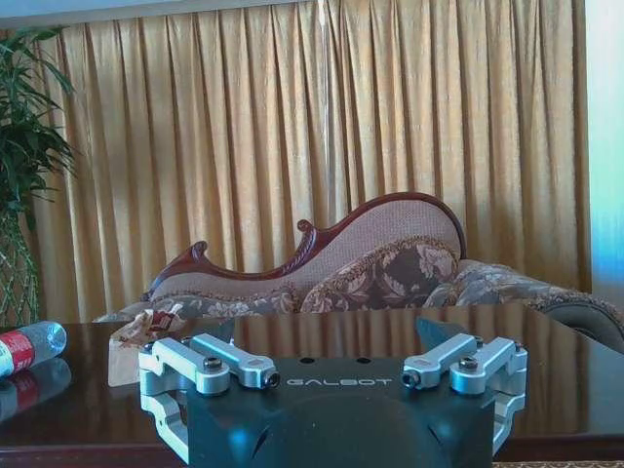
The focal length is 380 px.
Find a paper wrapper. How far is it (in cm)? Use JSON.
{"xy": [150, 326], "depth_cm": 60.6}
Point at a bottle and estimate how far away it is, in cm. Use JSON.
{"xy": [35, 343], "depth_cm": 59.6}
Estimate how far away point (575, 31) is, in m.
2.36
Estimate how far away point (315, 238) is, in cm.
202.0
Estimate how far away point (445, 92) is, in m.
2.45
